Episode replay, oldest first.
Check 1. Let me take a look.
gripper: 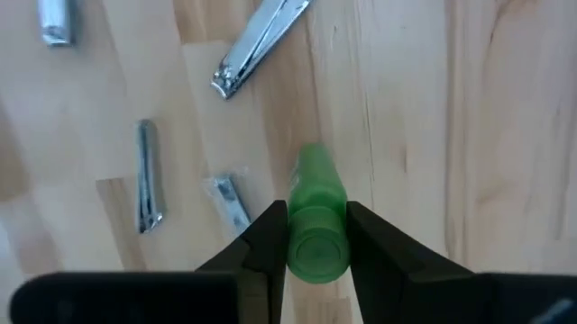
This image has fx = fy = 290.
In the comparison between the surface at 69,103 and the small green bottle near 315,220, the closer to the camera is the small green bottle near 315,220.
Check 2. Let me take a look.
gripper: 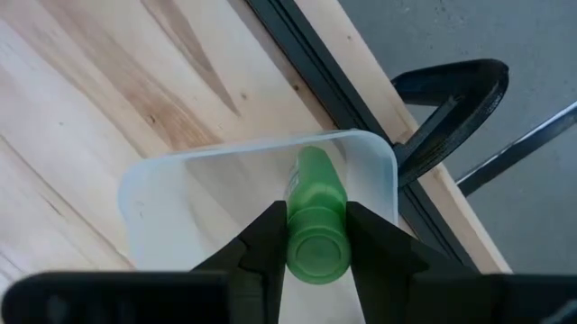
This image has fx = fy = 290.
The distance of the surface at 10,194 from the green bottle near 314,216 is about 0.21 m.
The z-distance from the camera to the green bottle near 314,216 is 0.10 m.
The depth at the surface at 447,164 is 1.11 m.
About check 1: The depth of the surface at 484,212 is 0.19 m.
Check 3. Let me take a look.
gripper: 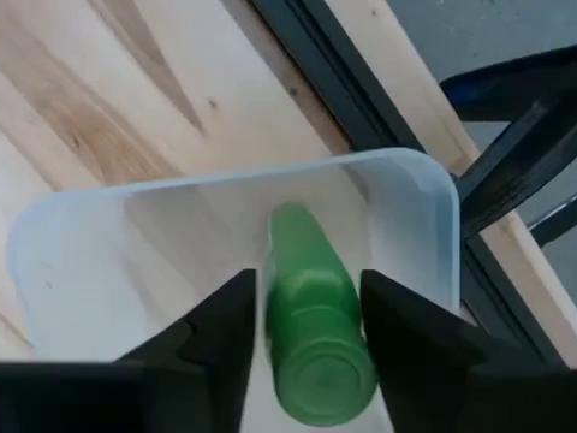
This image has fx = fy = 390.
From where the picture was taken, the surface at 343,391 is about 0.08 m away.
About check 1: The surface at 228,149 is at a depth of 0.19 m.
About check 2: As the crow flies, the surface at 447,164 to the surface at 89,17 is 1.18 m.
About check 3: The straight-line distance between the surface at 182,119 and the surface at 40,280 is 0.10 m.
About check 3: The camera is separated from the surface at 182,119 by 0.16 m.
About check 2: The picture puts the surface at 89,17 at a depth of 0.17 m.
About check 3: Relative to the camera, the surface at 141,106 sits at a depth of 0.16 m.
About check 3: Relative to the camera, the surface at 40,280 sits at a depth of 0.17 m.
